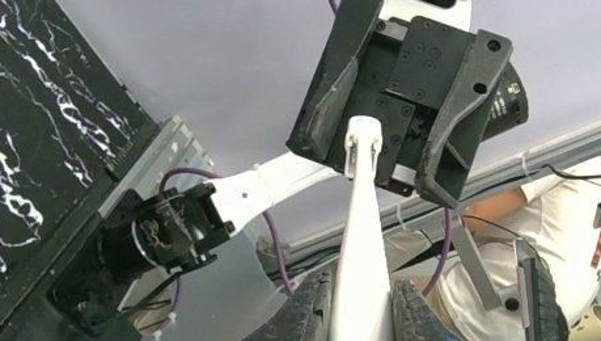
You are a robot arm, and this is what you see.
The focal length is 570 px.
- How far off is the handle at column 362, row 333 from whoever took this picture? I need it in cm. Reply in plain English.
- The handle at column 362, row 333 appears at a camera distance of 12.5 centimeters.
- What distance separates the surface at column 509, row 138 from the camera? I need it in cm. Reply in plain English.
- In camera coordinates, the surface at column 509, row 138 has a depth of 81.8 centimeters.
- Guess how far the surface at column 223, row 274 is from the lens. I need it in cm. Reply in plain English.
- The camera sees the surface at column 223, row 274 at a depth of 84.4 centimeters.
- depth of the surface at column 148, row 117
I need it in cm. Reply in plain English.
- The range from the camera to the surface at column 148, row 117 is 87.0 centimeters.
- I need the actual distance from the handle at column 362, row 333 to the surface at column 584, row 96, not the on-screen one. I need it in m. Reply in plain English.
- The real-world distance between the handle at column 362, row 333 and the surface at column 584, row 96 is approximately 0.767 meters.
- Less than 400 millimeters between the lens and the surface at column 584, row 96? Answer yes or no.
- No
